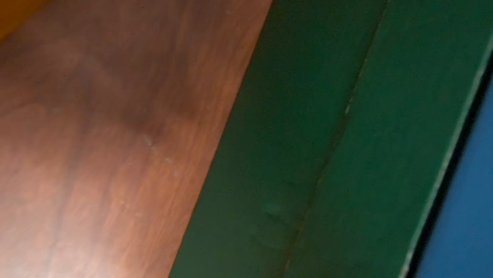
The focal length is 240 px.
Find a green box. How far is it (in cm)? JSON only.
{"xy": [329, 126], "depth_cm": 10.6}
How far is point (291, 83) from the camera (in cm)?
13.0
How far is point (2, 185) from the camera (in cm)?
10.2
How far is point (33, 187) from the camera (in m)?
0.11
